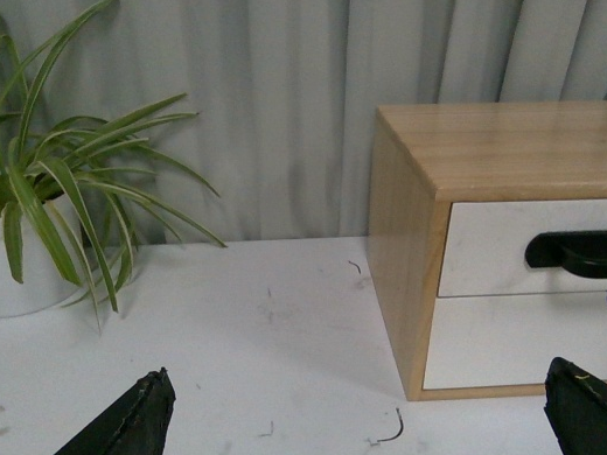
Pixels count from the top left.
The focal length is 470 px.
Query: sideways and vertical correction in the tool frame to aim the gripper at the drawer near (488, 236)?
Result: You'd move 4.9 inches right and 3.1 inches down.
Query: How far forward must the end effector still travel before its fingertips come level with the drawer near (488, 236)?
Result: 8.7 inches from the fingertips.
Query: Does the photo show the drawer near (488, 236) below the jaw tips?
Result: No.
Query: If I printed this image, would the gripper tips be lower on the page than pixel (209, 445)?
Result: No.
